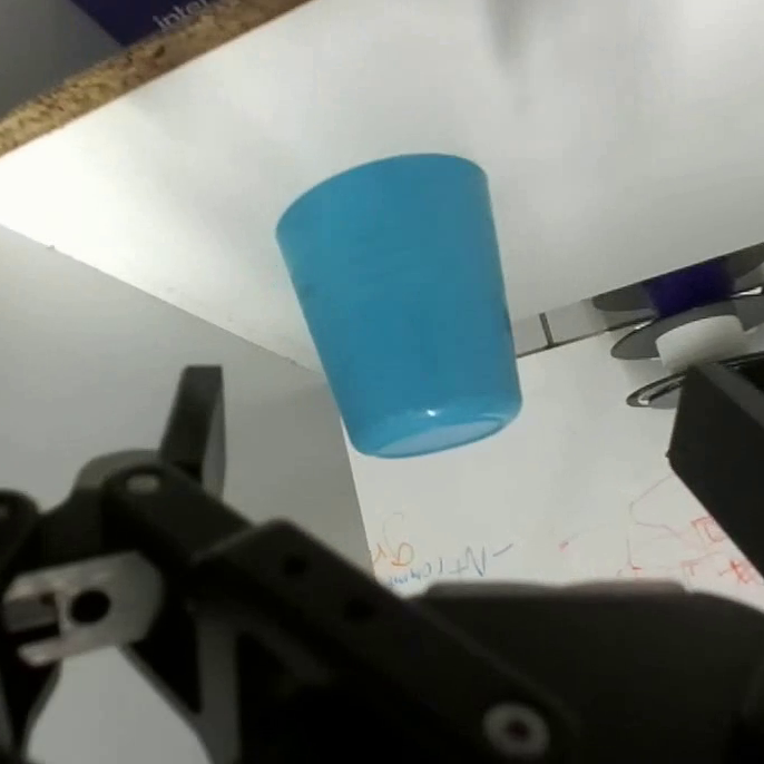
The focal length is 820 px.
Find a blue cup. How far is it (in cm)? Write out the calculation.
Pixel: (408, 307)
Endpoints: (374, 162), (423, 455)
Apparent size = √((423 - 374)² + (455 - 162)²) = 297 px
True size ≈ 10.2 cm
Distance from the camera = focal length · true size / apparent size = 820 · 10.2 / 297 = 28.2 cm
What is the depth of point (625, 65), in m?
0.25
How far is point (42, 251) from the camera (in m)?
0.28
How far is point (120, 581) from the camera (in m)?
0.10
